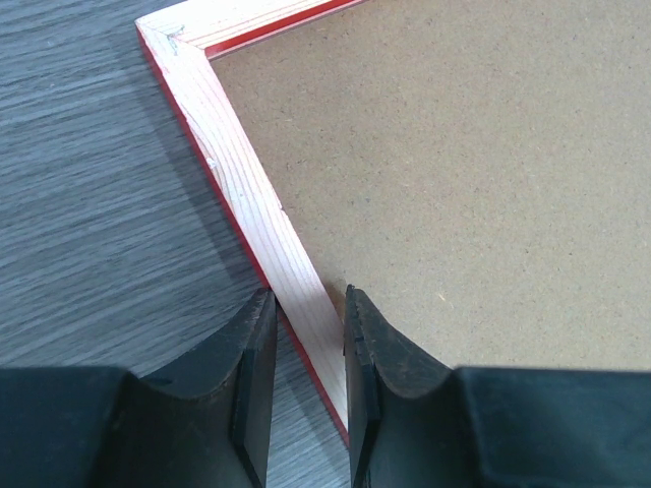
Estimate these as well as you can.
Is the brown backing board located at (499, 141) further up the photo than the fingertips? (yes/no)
Yes
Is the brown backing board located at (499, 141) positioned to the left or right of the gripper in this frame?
right
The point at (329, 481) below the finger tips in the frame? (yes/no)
Yes
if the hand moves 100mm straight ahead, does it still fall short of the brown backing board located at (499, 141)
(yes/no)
No
